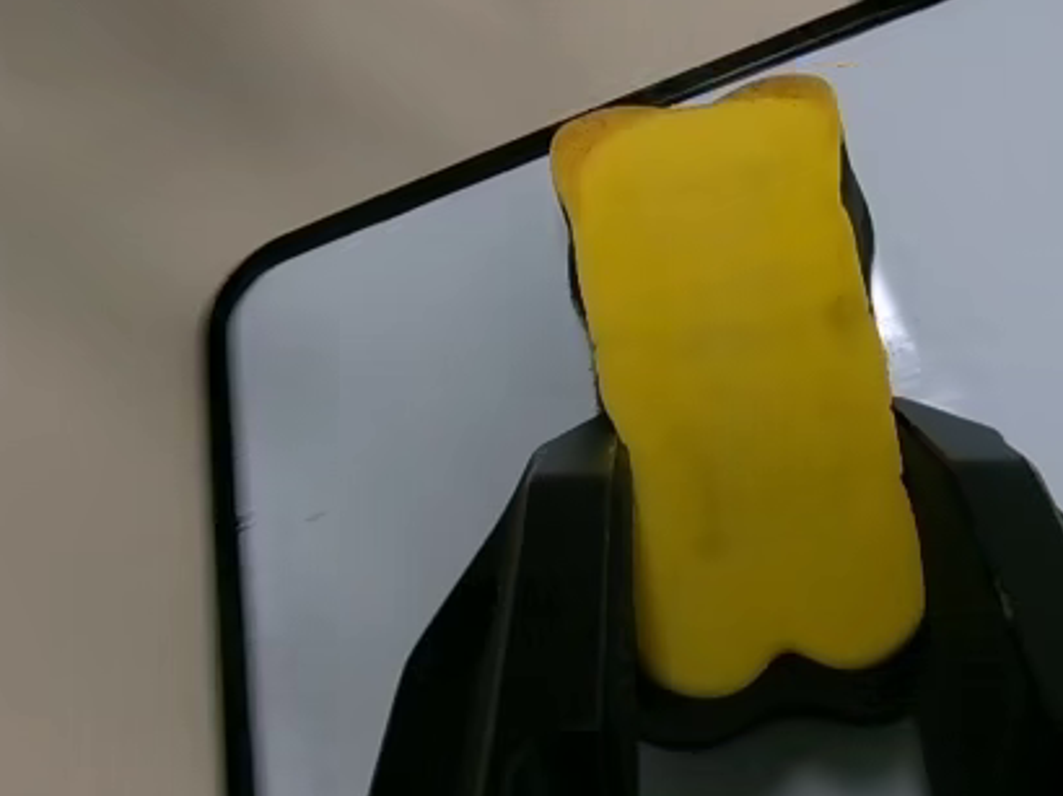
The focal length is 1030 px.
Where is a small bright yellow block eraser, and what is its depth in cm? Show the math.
Position in the image: (742, 382)
Endpoints: (609, 412), (884, 363)
Span in pixels = sqrt((884 - 609)^2 + (412 - 363)^2) = 279 px
True span ≈ 2.5 cm
Depth = focal length * true span / span in pixels = 1030 * 2.5 / 279 = 9.2 cm
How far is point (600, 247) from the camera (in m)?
0.096
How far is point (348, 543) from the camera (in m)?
0.108
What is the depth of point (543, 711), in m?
0.063
